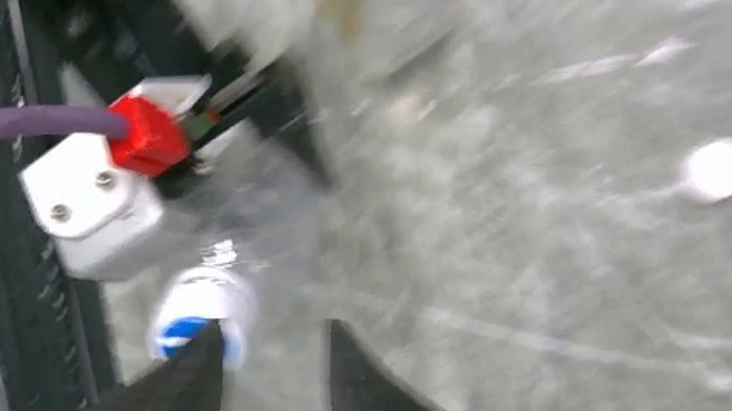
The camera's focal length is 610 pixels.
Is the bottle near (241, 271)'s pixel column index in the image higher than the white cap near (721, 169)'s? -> no
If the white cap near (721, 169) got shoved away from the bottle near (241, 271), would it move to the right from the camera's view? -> yes
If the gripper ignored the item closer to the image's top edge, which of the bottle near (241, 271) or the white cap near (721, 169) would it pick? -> the bottle
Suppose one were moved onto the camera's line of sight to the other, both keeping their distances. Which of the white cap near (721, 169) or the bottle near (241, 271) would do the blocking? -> the bottle
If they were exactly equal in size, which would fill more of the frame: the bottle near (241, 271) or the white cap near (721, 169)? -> the bottle
